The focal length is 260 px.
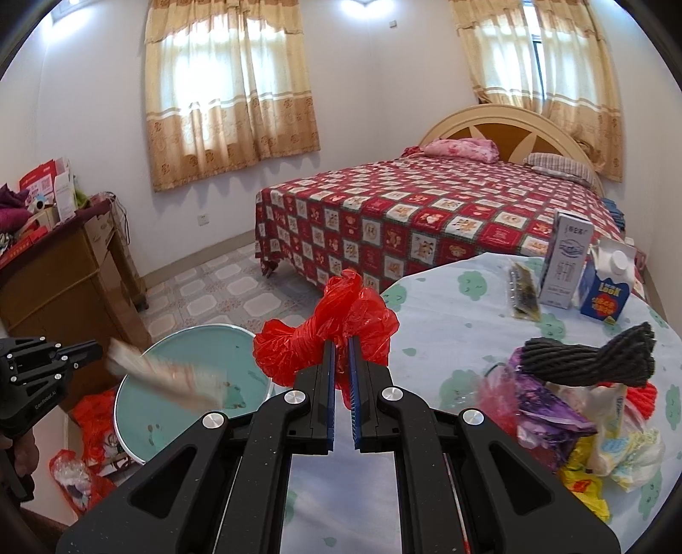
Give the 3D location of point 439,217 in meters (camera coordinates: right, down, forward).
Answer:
(0.264, -0.161, 0.637)

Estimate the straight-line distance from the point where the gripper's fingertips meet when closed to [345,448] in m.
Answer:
0.102

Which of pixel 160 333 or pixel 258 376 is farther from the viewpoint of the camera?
pixel 160 333

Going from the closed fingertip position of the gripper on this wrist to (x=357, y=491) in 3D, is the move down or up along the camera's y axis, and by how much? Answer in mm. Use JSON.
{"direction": "down", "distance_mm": 112}

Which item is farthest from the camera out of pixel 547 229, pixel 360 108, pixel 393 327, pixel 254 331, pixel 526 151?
pixel 360 108

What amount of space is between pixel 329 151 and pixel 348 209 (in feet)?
6.527

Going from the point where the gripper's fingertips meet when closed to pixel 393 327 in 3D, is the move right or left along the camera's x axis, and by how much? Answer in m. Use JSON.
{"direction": "right", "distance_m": 0.029}

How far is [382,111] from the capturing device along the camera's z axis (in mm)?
2700

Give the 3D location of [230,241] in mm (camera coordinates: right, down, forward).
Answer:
(-944, -341, 2186)

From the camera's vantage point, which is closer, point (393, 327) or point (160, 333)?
point (393, 327)

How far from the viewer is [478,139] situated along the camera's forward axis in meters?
1.889

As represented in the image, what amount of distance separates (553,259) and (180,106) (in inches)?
89.26

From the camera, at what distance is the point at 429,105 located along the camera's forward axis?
2.225m

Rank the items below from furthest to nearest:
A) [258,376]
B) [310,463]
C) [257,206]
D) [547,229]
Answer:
[257,206] → [547,229] → [258,376] → [310,463]

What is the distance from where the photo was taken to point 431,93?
2134 mm

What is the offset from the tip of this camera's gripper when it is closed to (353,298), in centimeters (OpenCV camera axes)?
(0.7, -2.7, 0.6)

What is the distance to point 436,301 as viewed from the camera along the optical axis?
1.047 ft

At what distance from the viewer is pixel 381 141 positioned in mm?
2869

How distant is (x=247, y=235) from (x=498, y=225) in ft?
6.971

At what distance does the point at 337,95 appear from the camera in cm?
227.5

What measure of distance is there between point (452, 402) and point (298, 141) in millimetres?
2478

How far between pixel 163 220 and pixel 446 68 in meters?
3.001

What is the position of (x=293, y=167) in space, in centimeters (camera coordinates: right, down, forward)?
(-41.9, -106.9, 232.8)

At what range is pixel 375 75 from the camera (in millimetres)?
2433

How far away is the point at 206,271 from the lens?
1.918 m

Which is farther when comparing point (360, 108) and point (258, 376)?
point (360, 108)

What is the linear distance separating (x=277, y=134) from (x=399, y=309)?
2254 mm
